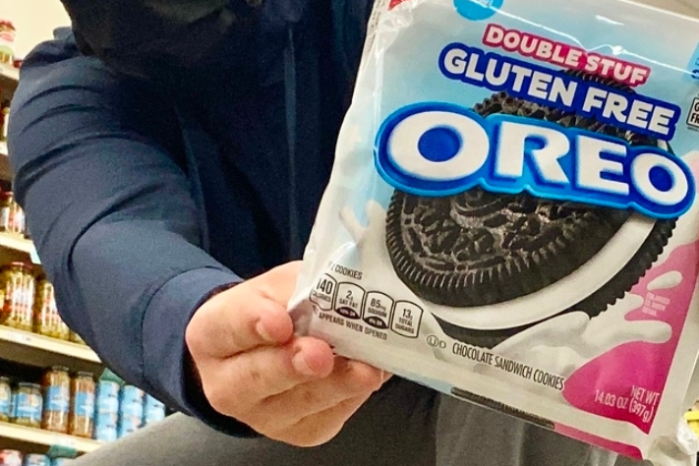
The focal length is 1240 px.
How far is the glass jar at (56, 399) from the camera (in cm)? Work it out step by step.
Endpoints: (57, 366), (55, 431)
Actual size ≈ 18.9 cm
Size in the image = √((57 − 55)² + (431 − 366)²) = 65 px
Distance from the camera = focal length × actual size ÷ size in the image = 1240 × 18.9 ÷ 65 = 360.6 cm
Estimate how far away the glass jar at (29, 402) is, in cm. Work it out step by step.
Endpoints: (27, 382), (27, 425)
Actual size ≈ 12.4 cm
Size in the image = 425 − 382 = 43 px
Distance from the camera = focal length × actual size ÷ size in the image = 1240 × 12.4 ÷ 43 = 357.6 cm
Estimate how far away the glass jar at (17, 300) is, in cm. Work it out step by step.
Endpoints: (18, 262), (18, 328)
Actual size ≈ 19.3 cm
Size in the image = 328 − 262 = 66 px
Distance from the camera = focal length × actual size ÷ size in the image = 1240 × 19.3 ÷ 66 = 362.6 cm
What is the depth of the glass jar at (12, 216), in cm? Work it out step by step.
Endpoints: (11, 191), (11, 233)
Actual size ≈ 12.6 cm
Size in the image = 233 − 191 = 42 px
Distance from the camera = focal length × actual size ÷ size in the image = 1240 × 12.6 ÷ 42 = 372.0 cm
